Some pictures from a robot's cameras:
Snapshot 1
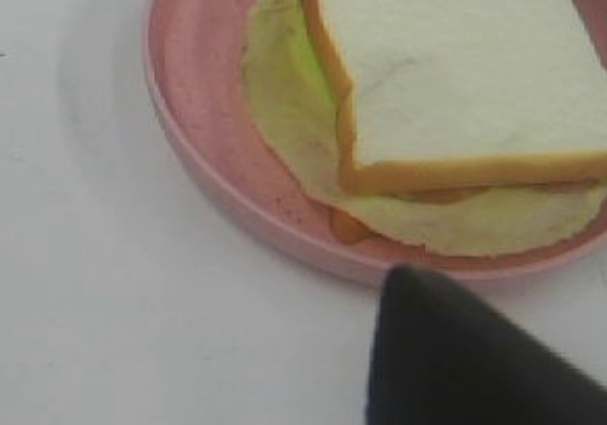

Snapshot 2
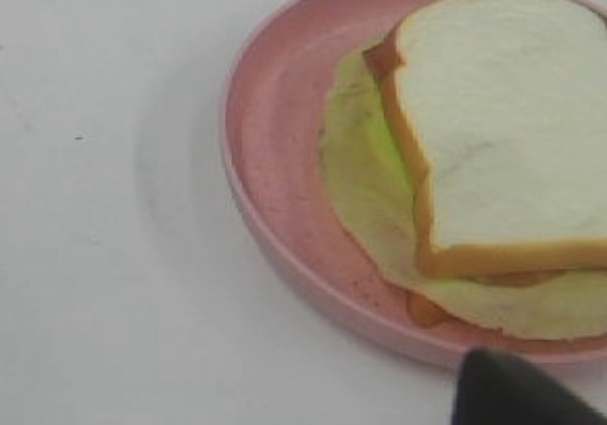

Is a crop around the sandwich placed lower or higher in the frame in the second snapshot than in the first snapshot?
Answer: lower
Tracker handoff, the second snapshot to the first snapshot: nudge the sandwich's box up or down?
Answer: up
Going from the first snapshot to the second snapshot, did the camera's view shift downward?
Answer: no
